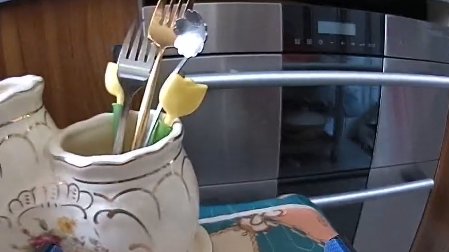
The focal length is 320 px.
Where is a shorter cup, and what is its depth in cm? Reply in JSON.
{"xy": [125, 180], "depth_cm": 15.8}
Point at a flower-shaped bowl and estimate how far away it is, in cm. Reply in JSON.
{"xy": [190, 35], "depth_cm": 17.9}
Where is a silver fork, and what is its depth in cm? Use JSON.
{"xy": [133, 61], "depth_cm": 20.3}
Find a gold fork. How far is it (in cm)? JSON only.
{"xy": [172, 7], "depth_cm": 21.3}
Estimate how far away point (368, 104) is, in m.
0.48
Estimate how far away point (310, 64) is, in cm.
45.2
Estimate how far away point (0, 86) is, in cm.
19.6
